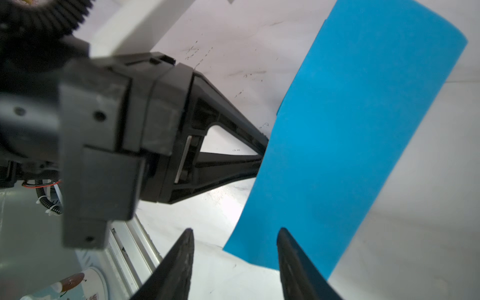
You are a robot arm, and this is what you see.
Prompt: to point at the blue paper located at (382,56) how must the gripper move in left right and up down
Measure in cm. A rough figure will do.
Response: right 12 cm, up 8 cm

